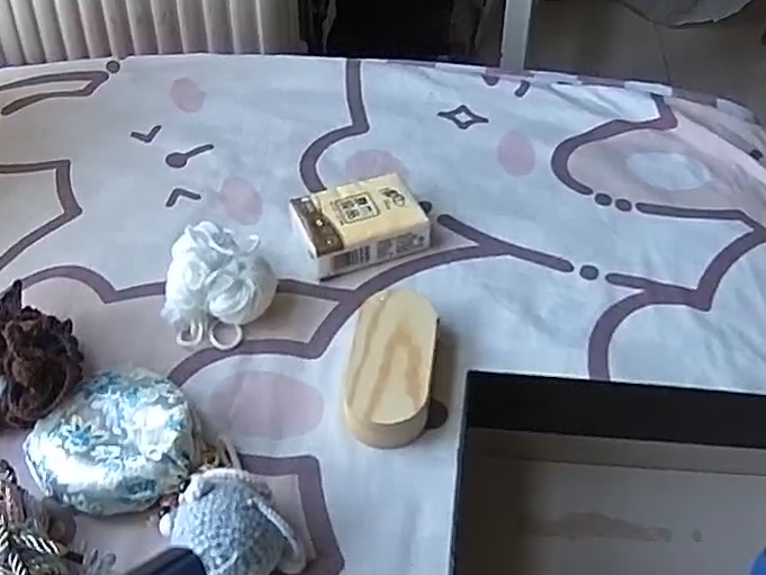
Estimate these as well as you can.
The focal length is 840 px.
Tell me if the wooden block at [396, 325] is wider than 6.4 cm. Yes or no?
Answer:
No.
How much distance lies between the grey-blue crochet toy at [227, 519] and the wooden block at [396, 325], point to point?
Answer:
15.5 cm.
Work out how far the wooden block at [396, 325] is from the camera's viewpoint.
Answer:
45.9 cm.
